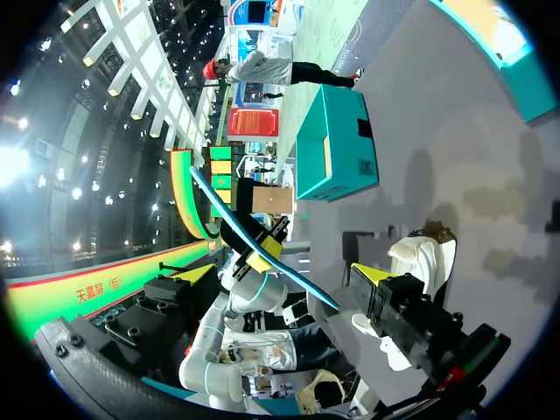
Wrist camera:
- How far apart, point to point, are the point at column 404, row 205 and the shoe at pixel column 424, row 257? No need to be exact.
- 17 cm
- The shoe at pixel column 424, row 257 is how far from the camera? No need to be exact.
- 20 cm
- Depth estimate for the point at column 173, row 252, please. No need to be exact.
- 638 cm
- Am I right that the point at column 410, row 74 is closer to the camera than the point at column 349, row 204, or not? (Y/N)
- Y
